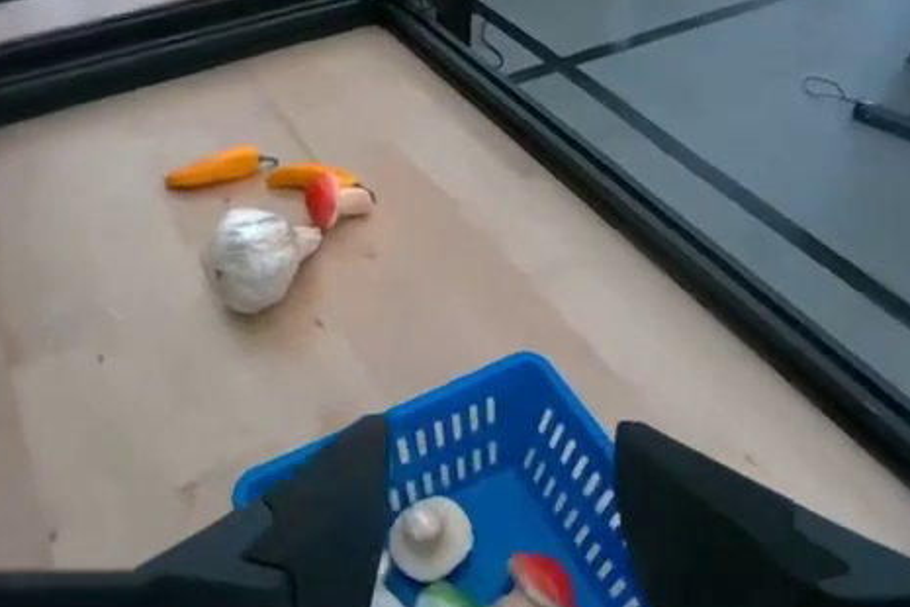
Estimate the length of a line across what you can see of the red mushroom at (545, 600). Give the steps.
Physical size ≈ 2.6 cm
Edge pixels: (500, 600), (574, 600)
Size in the image = 574 - 500 = 74 px
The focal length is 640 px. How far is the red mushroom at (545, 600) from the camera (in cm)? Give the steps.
Depth = focal length · physical size / size in the image = 640 · 2.6 / 74 = 22.5 cm
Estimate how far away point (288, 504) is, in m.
0.071
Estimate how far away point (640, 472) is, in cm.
9.3
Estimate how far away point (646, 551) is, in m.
0.092
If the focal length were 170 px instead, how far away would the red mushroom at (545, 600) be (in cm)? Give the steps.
Depth = focal length · physical size / size in the image = 170 · 2.6 / 74 = 6.0 cm
